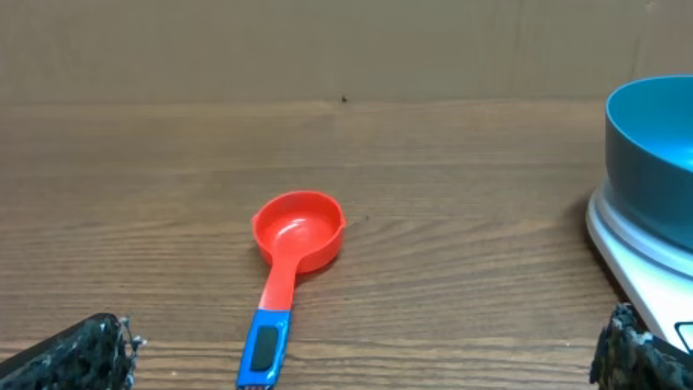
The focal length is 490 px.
### What's the depth to the spot at x=424, y=0? Answer in a sentence.
It's roughly 54.1 cm from the lens.

### Give the 3D distance separating the spot at x=424, y=0 and the spot at x=242, y=177. Answer in a sentence.
They're about 28.4 cm apart.

### Say how far the spot at x=627, y=0 is from the spot at x=32, y=225. Tell me briefly.
~63.7 cm

### The spot at x=242, y=177 or the spot at x=494, y=331: which one is nearer the camera? Answer in a sentence.
I'd say the spot at x=494, y=331.

### Tell me whether the spot at x=58, y=236 is closer to the camera than the spot at x=407, y=11. (yes/no)
Yes.

